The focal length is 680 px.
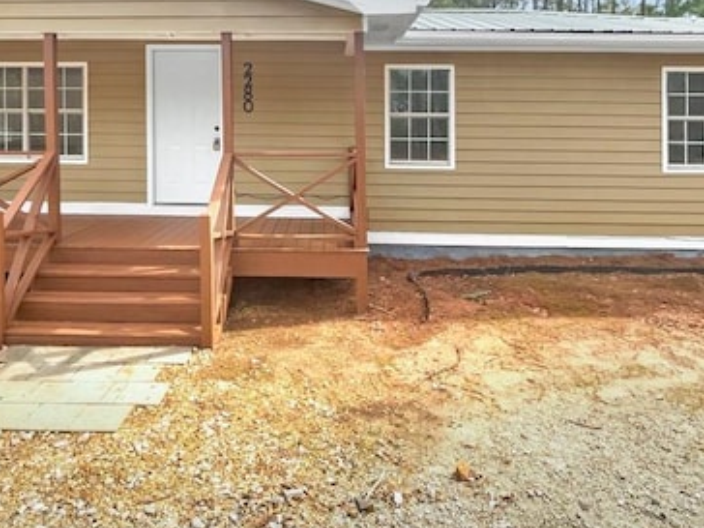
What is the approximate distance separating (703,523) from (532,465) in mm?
756

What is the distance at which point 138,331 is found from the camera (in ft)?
17.1

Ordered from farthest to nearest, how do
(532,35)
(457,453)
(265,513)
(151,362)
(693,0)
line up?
(693,0)
(532,35)
(151,362)
(457,453)
(265,513)

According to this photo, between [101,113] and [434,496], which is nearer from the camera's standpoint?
[434,496]

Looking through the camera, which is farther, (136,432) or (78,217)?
(78,217)

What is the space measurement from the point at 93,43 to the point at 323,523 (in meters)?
7.07

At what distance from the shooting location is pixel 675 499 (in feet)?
10.8

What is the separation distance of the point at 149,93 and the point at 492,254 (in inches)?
183

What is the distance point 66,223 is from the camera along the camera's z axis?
23.9ft

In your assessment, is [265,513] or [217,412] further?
[217,412]

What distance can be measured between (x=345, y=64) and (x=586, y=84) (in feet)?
9.66

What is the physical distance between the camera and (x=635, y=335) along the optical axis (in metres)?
5.83

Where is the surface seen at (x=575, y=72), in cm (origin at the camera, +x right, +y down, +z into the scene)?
(269, -234, 834)

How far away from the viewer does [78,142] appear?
27.1ft

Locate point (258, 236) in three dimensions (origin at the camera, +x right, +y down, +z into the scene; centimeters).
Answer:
(-93, -27, 658)

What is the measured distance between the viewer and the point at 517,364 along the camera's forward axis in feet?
16.7

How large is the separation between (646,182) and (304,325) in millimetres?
5048

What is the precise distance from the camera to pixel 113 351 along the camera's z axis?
5.09 metres

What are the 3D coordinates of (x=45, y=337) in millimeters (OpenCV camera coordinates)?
(-2381, 564, 5169)

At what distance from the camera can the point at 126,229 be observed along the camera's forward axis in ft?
22.9

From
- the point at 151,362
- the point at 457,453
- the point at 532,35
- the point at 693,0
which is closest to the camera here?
the point at 457,453

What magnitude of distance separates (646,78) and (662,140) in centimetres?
77

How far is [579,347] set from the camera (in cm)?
550
